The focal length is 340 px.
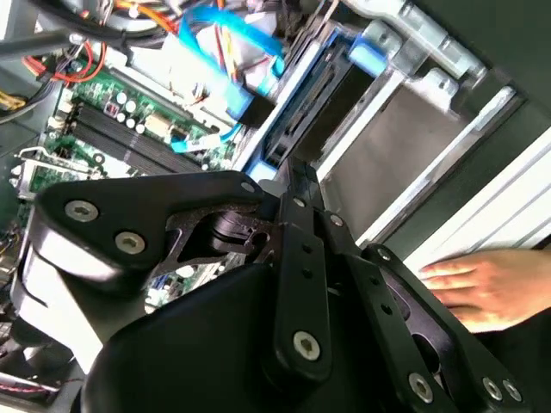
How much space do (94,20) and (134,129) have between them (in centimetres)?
9.7

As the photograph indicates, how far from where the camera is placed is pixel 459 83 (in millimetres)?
155

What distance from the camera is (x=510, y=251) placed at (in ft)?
1.307

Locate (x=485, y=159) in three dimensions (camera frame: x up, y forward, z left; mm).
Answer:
(21, 159, -99)

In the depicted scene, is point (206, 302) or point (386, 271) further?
point (386, 271)

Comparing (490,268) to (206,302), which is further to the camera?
(490,268)

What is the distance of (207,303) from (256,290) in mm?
14

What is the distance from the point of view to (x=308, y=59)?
0.161 metres

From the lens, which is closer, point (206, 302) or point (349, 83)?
point (206, 302)

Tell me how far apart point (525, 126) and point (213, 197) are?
14.3 cm

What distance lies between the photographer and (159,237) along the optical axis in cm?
7.7

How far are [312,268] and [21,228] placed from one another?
0.404m

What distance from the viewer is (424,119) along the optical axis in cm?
22.8

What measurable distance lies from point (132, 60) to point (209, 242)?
249 mm

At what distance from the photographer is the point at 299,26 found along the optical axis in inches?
10.12

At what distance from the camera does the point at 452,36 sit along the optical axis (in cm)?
13.6

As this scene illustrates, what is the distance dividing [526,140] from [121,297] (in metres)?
0.175

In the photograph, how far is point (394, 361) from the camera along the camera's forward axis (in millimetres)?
71

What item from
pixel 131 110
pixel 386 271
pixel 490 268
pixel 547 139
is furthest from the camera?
pixel 490 268

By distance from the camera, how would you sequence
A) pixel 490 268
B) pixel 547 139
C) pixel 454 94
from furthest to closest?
pixel 490 268
pixel 547 139
pixel 454 94

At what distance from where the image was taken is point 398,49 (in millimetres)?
148

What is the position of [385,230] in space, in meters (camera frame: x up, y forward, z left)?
(-0.014, 0.185, -0.060)

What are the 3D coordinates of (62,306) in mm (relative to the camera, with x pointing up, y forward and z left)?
(-21, 70, 44)
